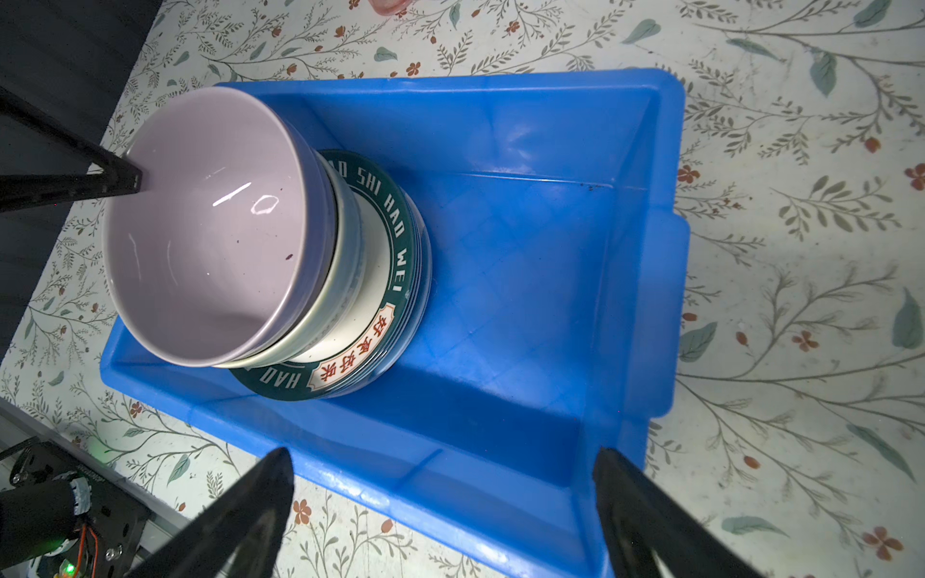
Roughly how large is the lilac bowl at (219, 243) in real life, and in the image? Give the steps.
Real size: about 15.3 cm
Edges: (126, 326), (298, 134)
Size in the image = sqrt((298 - 126)^2 + (326 - 134)^2) = 258 px
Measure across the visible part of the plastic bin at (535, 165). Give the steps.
Real size: about 24.7 cm
Edges: (342, 493), (539, 74)
Size in the image = sqrt((539 - 342)^2 + (493 - 74)^2) = 463 px
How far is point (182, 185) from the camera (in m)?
0.225
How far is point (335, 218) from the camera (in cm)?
19.8
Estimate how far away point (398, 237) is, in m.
0.256
